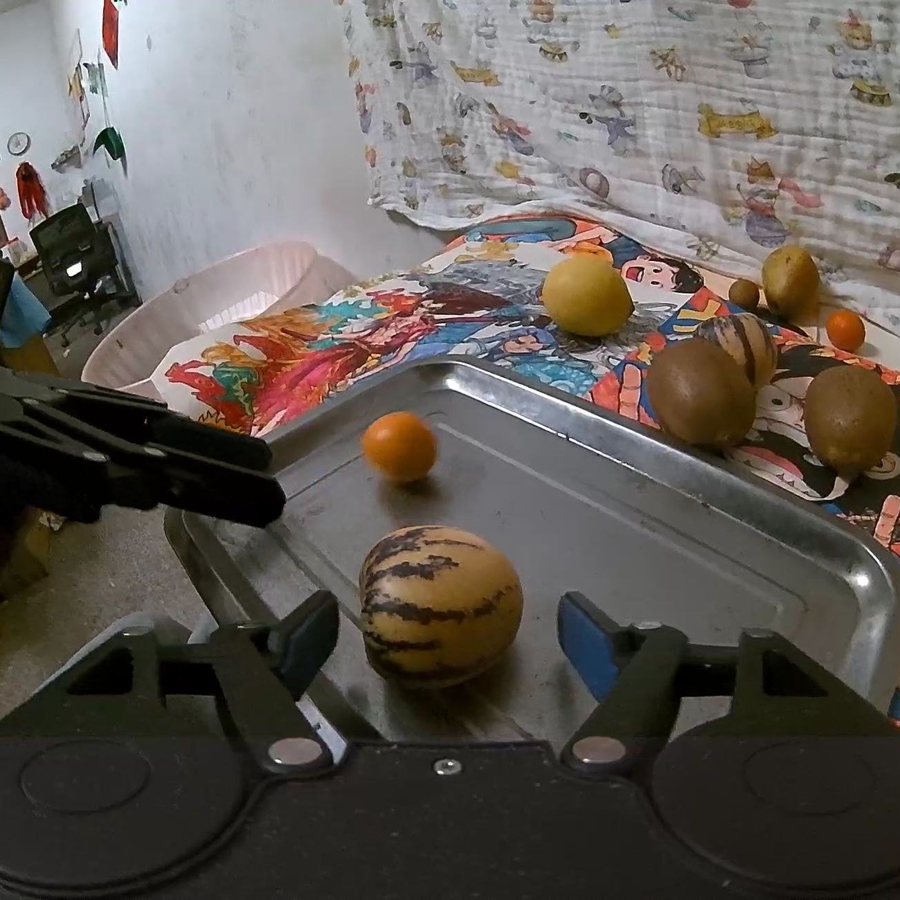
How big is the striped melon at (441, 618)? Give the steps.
Physical size ~ 4.4 cm
Edges: (441, 525), (441, 688)
Size in pixels = 688 - 525 = 163 px
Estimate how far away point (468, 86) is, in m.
0.490
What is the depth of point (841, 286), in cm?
33.3
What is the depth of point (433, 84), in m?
0.517
